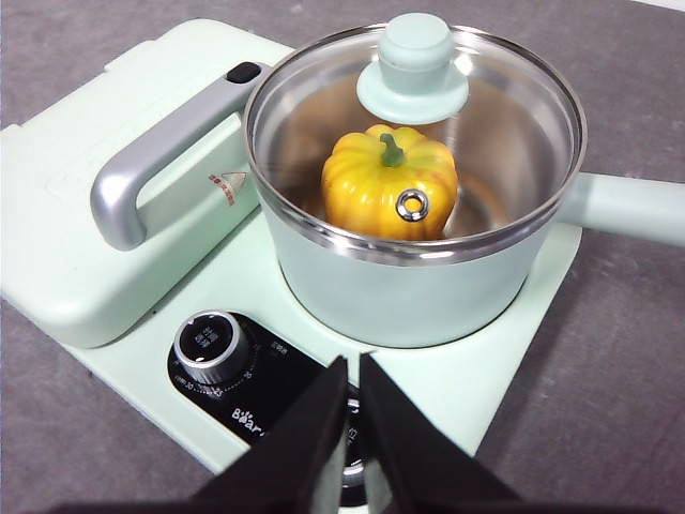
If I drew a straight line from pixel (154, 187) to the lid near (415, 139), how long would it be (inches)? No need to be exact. about 6 inches
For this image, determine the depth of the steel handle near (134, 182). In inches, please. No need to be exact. about 10 inches
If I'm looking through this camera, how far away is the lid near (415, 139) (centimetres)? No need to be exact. about 28 centimetres
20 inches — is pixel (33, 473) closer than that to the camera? yes
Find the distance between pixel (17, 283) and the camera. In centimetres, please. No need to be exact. about 26 centimetres
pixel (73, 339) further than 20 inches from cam no
